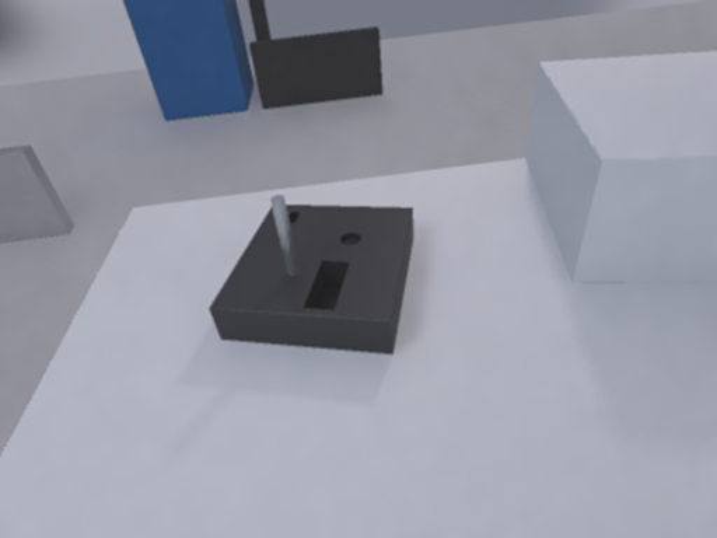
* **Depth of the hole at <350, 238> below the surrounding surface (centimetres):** 0.5
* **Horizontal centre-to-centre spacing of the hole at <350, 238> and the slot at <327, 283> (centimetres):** 4.9
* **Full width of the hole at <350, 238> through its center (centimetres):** 1.5
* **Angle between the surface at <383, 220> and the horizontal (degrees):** 0
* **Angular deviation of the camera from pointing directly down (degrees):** 51
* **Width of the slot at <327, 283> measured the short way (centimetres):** 1.9
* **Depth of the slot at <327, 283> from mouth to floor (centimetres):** 2.3
